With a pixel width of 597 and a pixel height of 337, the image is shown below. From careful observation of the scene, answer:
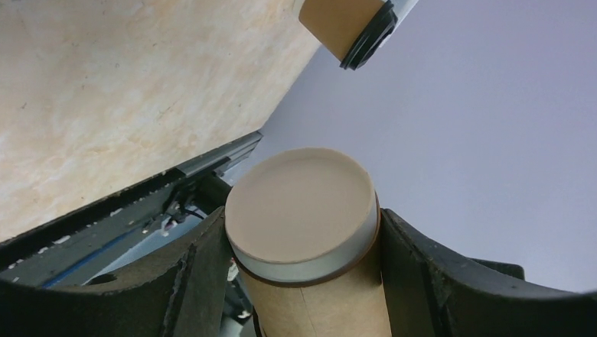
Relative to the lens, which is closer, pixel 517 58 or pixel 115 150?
pixel 115 150

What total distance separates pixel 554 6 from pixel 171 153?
2.602ft

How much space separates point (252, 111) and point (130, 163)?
302 mm

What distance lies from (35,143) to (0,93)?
4.3cm

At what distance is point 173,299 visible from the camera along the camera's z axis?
7.9 cm

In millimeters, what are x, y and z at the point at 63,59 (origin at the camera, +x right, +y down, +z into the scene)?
(-110, -51, 155)

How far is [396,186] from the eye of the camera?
2.681ft

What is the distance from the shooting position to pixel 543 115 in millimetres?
712

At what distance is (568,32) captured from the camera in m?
0.67

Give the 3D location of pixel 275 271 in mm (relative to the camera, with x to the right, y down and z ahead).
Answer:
(-8, 37, 118)

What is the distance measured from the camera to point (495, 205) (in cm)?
77.9

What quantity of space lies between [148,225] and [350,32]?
0.35 meters

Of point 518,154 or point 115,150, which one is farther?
point 518,154

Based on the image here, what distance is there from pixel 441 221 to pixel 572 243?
30.4 centimetres

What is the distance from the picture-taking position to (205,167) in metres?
0.53

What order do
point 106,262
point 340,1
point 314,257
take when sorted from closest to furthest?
point 314,257 → point 340,1 → point 106,262

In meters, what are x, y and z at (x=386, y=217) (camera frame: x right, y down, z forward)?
(0.033, 0.019, 0.125)

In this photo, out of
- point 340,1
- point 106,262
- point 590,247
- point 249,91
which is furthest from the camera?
point 590,247

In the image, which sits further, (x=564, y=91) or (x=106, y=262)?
(x=564, y=91)

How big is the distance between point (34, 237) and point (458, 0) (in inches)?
31.87

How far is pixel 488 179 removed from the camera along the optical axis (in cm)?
76.8

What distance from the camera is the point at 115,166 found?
0.27 meters

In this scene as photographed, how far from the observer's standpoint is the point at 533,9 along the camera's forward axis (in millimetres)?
668
